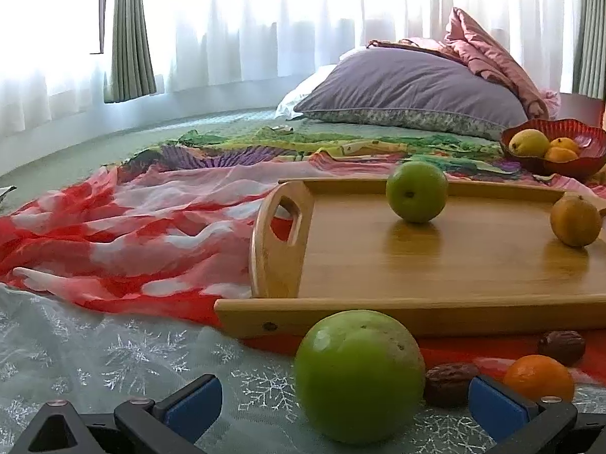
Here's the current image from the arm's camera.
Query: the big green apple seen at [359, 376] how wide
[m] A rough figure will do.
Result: About 0.05 m.
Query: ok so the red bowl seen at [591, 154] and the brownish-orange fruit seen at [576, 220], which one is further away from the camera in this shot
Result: the red bowl
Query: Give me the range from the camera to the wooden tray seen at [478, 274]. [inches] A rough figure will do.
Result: 11 in from the camera.
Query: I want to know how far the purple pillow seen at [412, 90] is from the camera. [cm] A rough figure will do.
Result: Depth: 94 cm.
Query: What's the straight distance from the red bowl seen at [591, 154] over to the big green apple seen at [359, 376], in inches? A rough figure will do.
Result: ~26 in
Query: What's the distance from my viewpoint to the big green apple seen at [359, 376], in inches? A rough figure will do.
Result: Close to 5 in.
